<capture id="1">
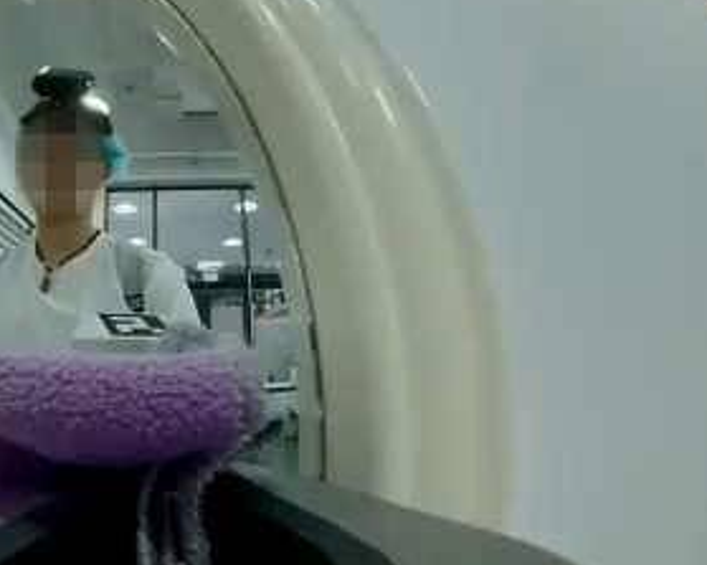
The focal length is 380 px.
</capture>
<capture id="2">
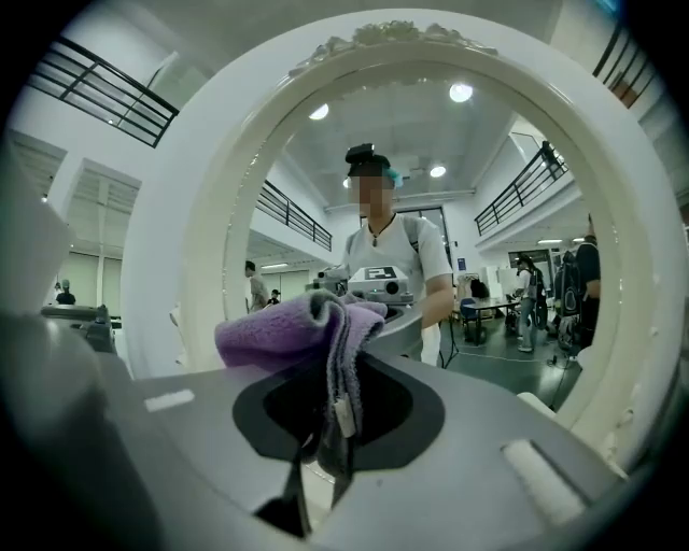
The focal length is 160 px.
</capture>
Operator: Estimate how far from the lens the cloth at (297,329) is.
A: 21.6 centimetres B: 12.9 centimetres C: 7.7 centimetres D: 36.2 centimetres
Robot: C
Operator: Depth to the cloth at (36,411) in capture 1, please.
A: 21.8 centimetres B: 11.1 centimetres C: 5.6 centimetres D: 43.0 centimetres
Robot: C
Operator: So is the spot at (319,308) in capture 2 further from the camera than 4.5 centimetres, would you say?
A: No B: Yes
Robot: B
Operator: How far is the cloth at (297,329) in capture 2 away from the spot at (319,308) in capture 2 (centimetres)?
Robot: 1.6 centimetres
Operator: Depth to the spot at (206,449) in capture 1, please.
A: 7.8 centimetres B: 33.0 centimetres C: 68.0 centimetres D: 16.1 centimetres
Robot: A
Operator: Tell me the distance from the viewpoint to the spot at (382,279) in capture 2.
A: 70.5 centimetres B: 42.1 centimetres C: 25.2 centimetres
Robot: C
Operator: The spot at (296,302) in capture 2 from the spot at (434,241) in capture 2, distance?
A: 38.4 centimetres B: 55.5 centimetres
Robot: B
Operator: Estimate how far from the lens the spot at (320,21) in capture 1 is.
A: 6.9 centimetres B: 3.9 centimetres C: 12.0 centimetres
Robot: C
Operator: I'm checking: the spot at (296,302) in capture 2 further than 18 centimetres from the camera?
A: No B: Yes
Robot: A
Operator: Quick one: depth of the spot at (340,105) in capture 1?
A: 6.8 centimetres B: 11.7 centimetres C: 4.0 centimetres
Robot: B
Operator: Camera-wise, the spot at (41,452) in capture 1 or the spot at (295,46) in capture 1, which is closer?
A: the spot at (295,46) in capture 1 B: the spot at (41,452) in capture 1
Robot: B
